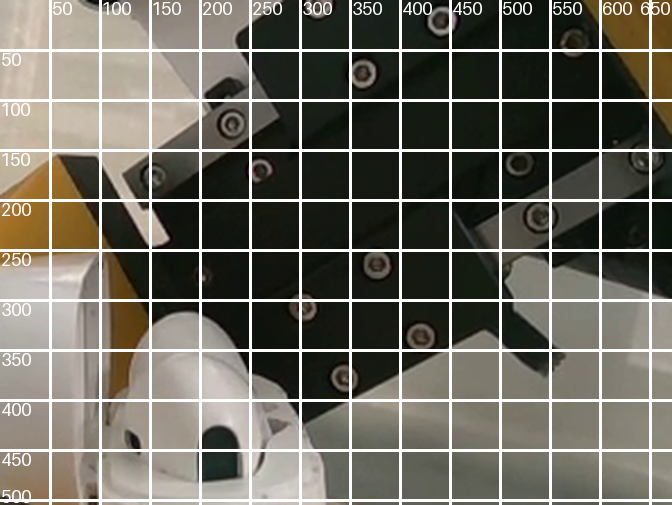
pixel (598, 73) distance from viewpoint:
15 centimetres
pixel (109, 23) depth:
84 centimetres
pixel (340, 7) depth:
16 centimetres
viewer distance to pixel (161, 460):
7 centimetres
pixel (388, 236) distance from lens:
16 centimetres
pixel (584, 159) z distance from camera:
16 centimetres
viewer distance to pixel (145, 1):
17 centimetres
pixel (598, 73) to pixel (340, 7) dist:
4 centimetres
